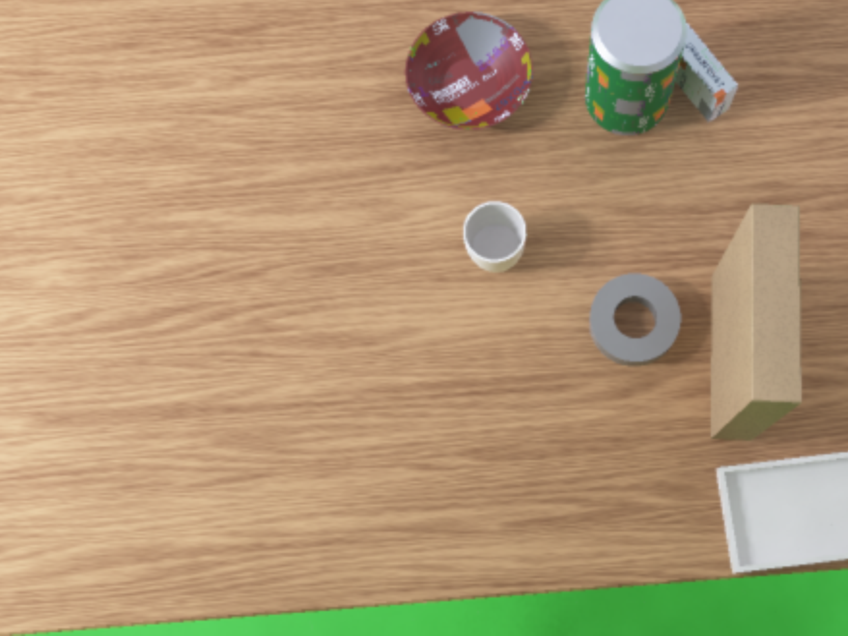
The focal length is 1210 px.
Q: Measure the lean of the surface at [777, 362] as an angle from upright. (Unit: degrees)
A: 90
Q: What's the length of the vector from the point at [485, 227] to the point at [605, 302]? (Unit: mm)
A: 111
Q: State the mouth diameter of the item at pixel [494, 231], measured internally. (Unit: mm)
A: 43
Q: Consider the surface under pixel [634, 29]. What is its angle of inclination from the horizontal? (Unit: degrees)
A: 0
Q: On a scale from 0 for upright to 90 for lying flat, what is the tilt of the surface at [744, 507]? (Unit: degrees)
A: 90
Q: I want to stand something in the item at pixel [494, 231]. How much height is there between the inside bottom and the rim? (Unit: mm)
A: 40
